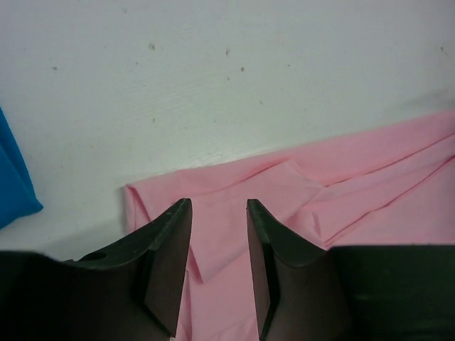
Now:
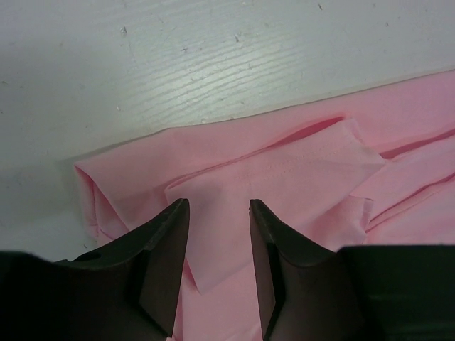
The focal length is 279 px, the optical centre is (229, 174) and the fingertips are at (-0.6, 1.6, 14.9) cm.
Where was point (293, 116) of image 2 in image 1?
[255, 161]
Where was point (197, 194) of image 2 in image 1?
[196, 208]
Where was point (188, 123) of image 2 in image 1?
[189, 167]
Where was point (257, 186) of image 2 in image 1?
[237, 203]
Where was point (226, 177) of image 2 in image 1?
[215, 198]
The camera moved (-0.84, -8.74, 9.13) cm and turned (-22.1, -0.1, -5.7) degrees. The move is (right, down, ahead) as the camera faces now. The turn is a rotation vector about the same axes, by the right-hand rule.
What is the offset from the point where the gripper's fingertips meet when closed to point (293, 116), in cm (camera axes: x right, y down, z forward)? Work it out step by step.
Same point in image 1: (255, 161)
Lens distortion: small
With the camera's turn undone = (255, 161) rotated by (22.1, 0.1, 5.7) degrees = (265, 49)
Parallax in y = 49 − 116 = -67 px
Pixels from centre = 49 − 174 = -125 px
Depth = (focal length × move down − pixels from centre × move ahead) / parallax = (279 × (-8.74) − (-125) × 9.13) / (-67) = (-2438.46 − (-1141.25)) / (-67) = -1297.21 / (-67) = 19.4 cm
Right of the camera = (x − centre x) × depth / focal length = (293 − 229) × 19.4 / 279 = 4.5 cm
Down from the camera = (y − centre y) × depth / focal length = (116 − 174) × 19.4 / 279 = -4.0 cm
From the fingertips = (right, down, depth) − fingertips = (4.5, -4.0, 19.4) − (-0.6, 1.6, 14.9) = (5.1, -5.6, 4.5) cm
If I closed now, would that point be between the fingertips? no
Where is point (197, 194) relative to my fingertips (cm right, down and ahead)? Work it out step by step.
Same point in image 1: (196, 208)
Lens distortion: small
With the camera's turn undone = (196, 208) rotated by (22.1, 0.1, 5.7) degrees = (198, 95)
Parallax in y = 95 − 194 = -99 px
Pixels from centre = 95 − 174 = -79 px
Depth = (focal length × move down − pixels from centre × move ahead) / parallax = (279 × (-8.74) − (-79) × 9.13) / (-99) = (-2438.46 − (-721.27)) / (-99) = -1717.19 / (-99) = 17.3 cm
Right of the camera = (x − centre x) × depth / focal length = (197 − 229) × 17.3 / 279 = -2.0 cm
Down from the camera = (y − centre y) × depth / focal length = (194 − 174) × 17.3 / 279 = 1.2 cm
From the fingertips = (right, down, depth) − fingertips = (-2.0, 1.2, 17.3) − (-0.6, 1.6, 14.9) = (-1.4, -0.4, 2.4) cm
If I closed now, would that point be between the fingertips? no
